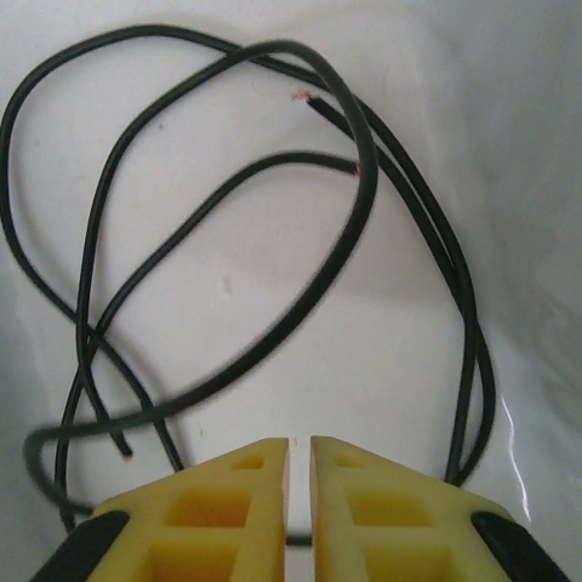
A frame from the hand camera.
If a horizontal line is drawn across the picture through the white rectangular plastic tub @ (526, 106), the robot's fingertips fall below it.
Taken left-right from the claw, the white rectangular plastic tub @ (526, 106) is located 4.0 cm to the right.
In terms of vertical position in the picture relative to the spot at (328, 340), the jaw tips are further down.
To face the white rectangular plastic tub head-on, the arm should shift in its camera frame up.
